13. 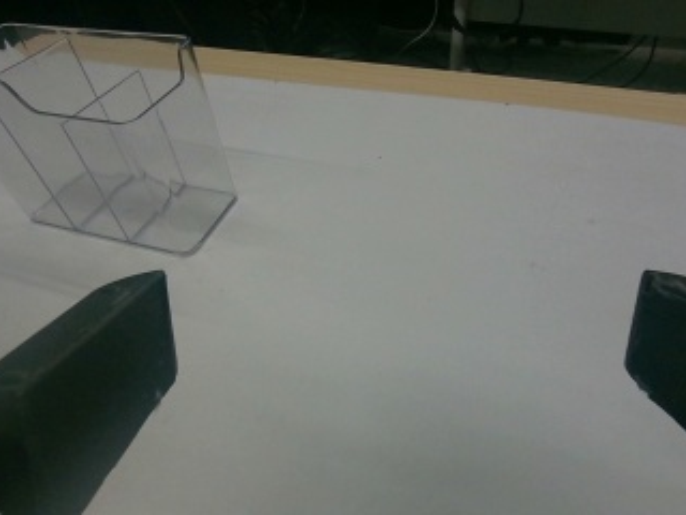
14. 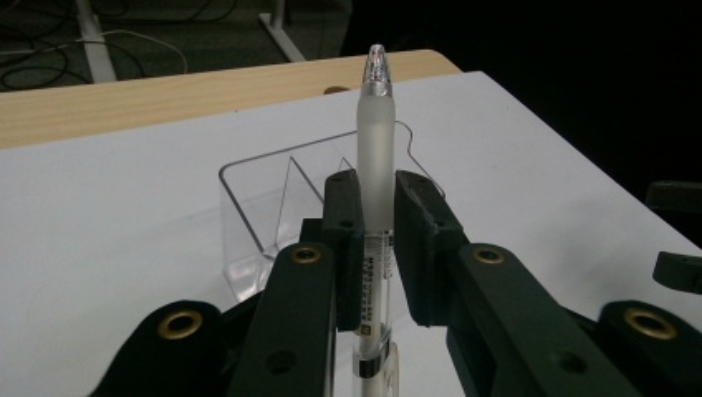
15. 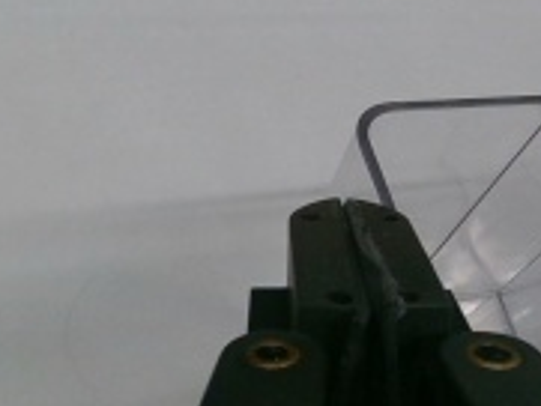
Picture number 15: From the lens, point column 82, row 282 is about 19.3 cm away.
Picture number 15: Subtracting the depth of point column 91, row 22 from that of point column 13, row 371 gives -7.8 cm.
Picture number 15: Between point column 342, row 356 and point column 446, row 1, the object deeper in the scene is point column 446, row 1.
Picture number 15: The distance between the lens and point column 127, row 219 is 20.8 cm.
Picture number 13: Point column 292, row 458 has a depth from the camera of 18.2 cm.
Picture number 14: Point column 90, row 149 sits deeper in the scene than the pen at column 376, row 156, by 18.9 cm.
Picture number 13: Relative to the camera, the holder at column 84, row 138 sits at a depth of 22.0 cm.
